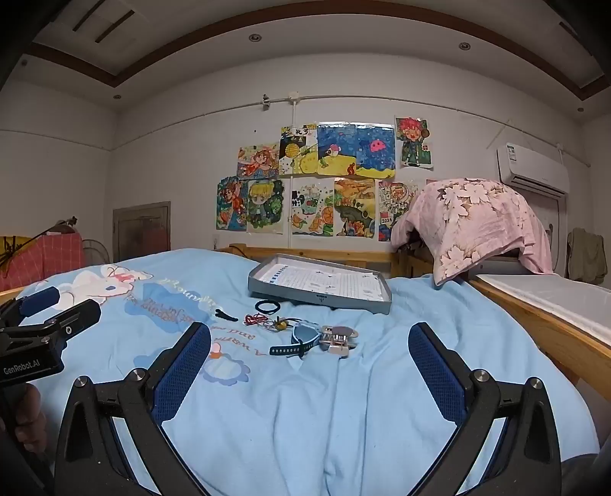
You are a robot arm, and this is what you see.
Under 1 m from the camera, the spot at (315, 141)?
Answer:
No
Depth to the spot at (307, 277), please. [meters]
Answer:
0.684 m
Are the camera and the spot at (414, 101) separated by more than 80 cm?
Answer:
Yes
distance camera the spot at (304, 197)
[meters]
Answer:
1.443 m
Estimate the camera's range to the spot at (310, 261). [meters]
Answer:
0.776 m
